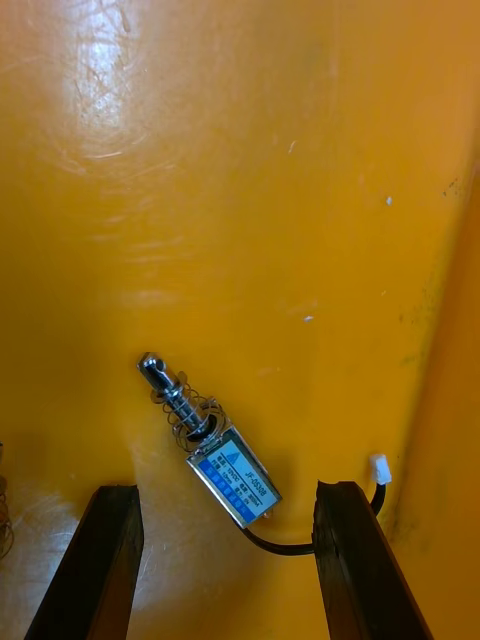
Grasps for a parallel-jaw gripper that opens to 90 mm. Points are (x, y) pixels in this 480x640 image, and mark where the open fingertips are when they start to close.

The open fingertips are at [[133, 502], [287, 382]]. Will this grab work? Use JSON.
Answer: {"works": true}

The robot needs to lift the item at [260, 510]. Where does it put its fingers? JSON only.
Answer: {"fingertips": [[142, 472], [261, 385]]}

